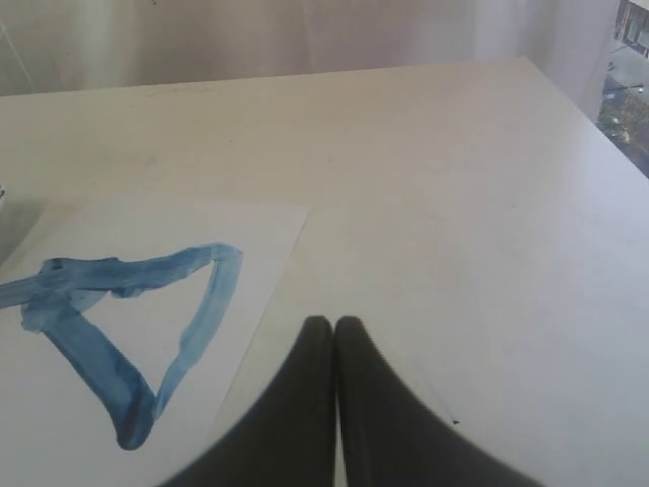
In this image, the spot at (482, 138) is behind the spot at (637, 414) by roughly 10.7 in.
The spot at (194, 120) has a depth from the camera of 24.6 in.
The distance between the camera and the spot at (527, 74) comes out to 27.2 in.
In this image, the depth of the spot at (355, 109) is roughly 24.7 in.
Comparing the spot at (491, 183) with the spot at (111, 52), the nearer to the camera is the spot at (491, 183).
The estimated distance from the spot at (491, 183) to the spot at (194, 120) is 14.4 in.
